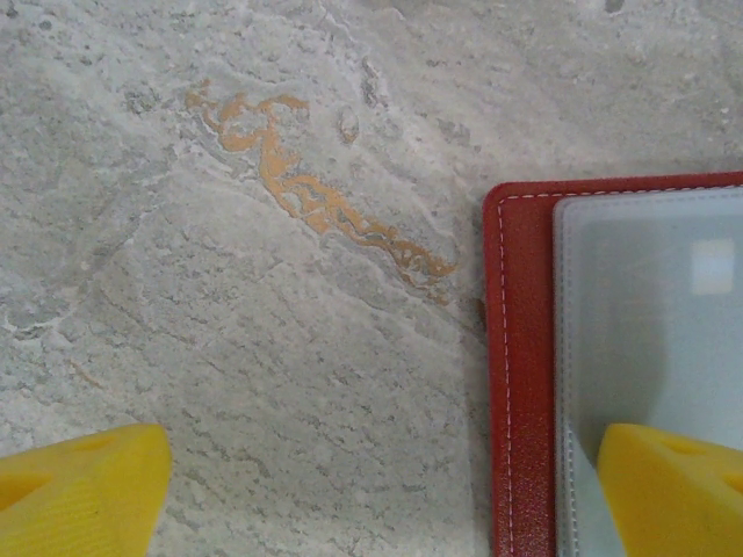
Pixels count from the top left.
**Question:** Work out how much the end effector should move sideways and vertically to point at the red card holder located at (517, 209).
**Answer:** right 1.1 in, up 1.7 in

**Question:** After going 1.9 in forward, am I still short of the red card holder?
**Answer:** no

